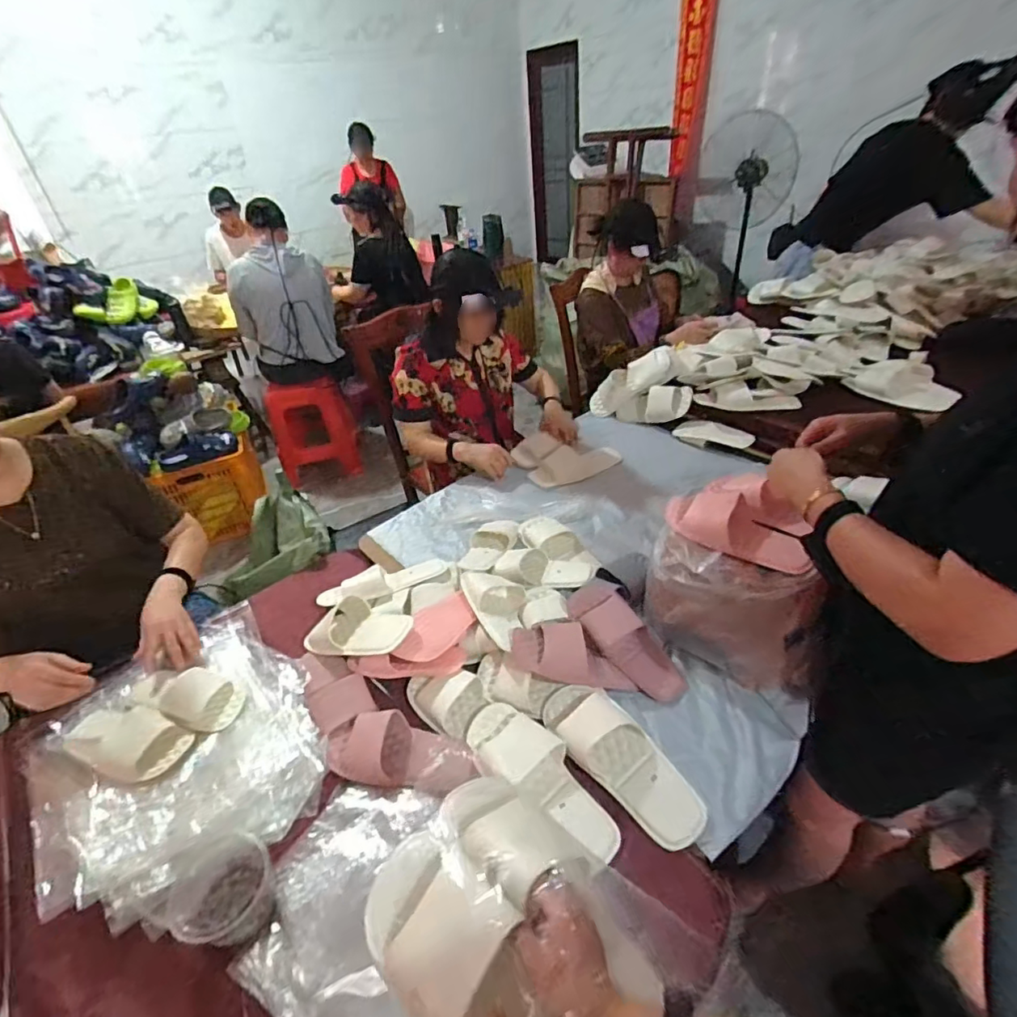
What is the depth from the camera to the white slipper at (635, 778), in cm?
79.2
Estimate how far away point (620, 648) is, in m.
0.911
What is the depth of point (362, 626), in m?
0.942
